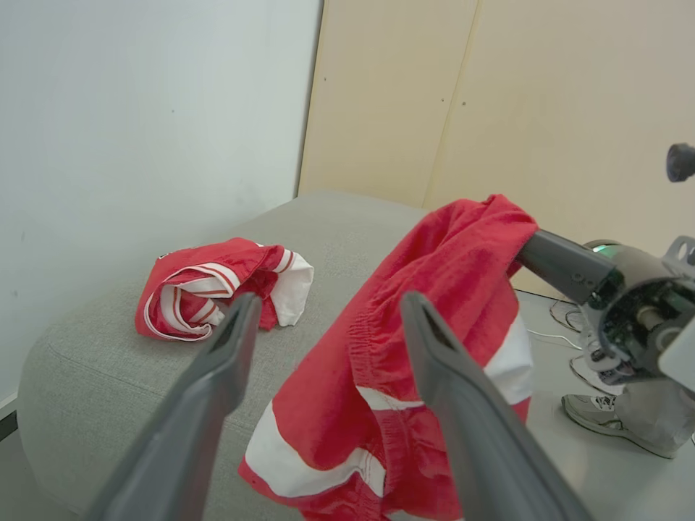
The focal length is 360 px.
The distance between the lens and the point at (175, 125) is 79.0 centimeters.
Seen from the camera, the point at (50, 273) lies at a depth of 58.0 centimeters.
The distance of the point at (550, 18) from the point at (670, 97) is about 47.5 centimeters.
